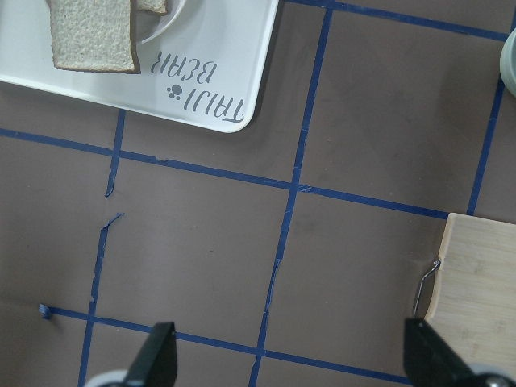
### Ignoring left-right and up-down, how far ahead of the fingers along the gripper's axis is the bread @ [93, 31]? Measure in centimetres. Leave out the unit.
28.7

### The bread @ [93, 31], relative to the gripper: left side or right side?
left

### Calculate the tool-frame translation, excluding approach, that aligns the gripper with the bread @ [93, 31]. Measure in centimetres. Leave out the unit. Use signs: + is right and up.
[-20.3, 21.8]

